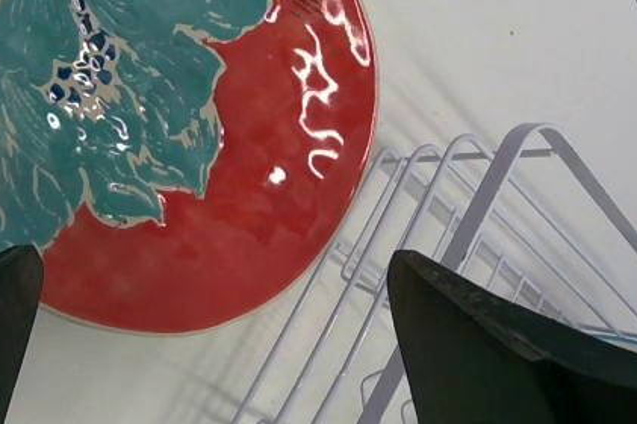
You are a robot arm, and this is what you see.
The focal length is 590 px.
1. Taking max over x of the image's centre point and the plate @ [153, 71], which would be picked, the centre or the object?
the centre
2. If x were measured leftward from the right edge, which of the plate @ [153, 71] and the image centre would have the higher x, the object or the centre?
the object
